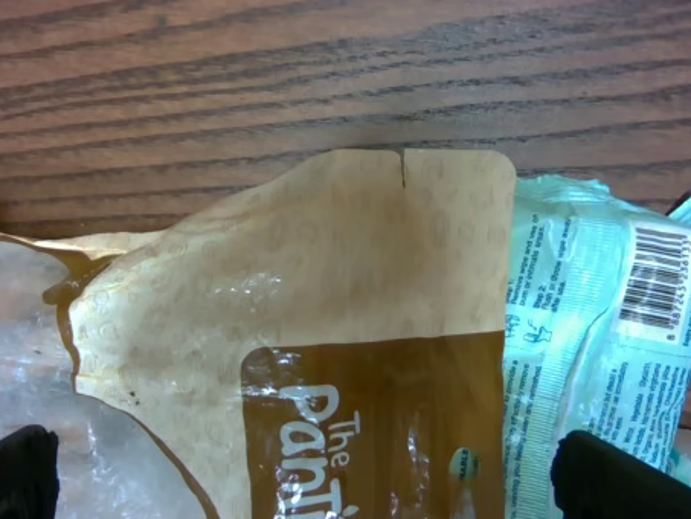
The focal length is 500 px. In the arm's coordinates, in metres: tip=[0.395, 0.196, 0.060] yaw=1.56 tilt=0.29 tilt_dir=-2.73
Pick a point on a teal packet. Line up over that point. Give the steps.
Teal packet: at (617, 264)
Spot straight below the gripper: (328, 412)
Error right in the image ~ 0.069 m
Error up in the image ~ 0.033 m
Image right, in the arm's axes = (cos(yaw), sin(yaw)) = (cos(1.56), sin(1.56)) = (0.011, 1.000)
Image up, in the arm's axes = (-sin(yaw), cos(yaw)) = (-1.000, 0.011)
Move = error right * image right + error up * image up = 0.069 * (0.011, 1.000) + 0.033 * (-1.000, 0.011) = (-0.032, 0.069) m
New position = tip + move = (0.395, 0.196) + (-0.032, 0.069) = (0.363, 0.265) m
Length of the move = sqrt((-0.032)**2 + 0.069**2) = 0.076 m
Lined up to begin with (within 0.02 m)? 0.076 >= 0.02, so no
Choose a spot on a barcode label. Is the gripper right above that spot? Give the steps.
Barcode label: at (664, 243)
Spot straight below the gripper: (328, 412)
Error right in the image ~ 0.080 m
Error up in the image ~ 0.038 m
Image right, in the arm's axes = (cos(yaw), sin(yaw)) = (cos(1.56), sin(1.56)) = (0.011, 1.000)
Image up, in the arm's axes = (-sin(yaw), cos(yaw)) = (-1.000, 0.011)
Move = error right * image right + error up * image up = 0.080 * (0.011, 1.000) + 0.038 * (-1.000, 0.011) = (-0.037, 0.080) m
New position = tip + move = (0.395, 0.196) + (-0.037, 0.080) = (0.358, 0.276) m
Length of the move = sqrt((-0.037)**2 + 0.080**2) = 0.088 m
Lined up (within 0.02 m)? 0.088 >= 0.02, so no
